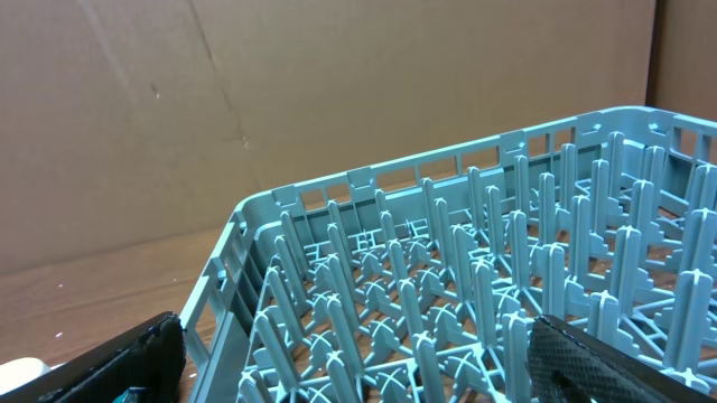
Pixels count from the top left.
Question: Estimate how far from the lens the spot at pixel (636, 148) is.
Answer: 41.2 cm

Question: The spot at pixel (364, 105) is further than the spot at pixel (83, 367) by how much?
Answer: 50.4 cm

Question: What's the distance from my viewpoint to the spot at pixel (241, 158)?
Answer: 59.6 cm

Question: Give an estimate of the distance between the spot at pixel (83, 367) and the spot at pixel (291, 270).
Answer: 32.9 cm

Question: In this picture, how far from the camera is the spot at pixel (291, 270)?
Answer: 39.0 cm

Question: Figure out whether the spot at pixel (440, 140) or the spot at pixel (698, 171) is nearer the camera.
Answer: the spot at pixel (698, 171)

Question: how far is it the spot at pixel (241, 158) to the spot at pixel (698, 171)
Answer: 57.0 cm

